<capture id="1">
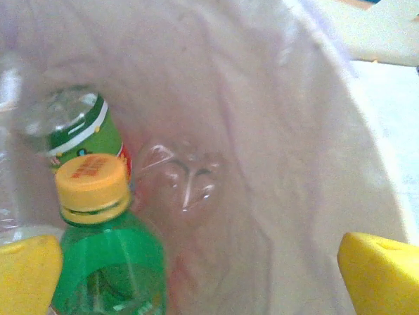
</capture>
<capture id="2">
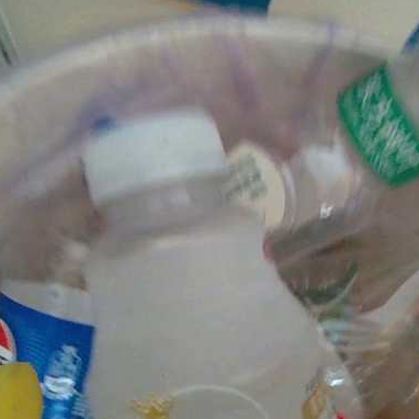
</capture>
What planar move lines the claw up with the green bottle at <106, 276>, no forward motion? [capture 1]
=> Translate 1.5 inches left and 1.0 inches down.
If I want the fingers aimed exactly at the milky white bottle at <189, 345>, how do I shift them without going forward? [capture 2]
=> Roughly 0.4 inches left and 0.1 inches up.
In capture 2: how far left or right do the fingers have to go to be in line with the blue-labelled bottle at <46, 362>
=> Approximately 2.3 inches left.
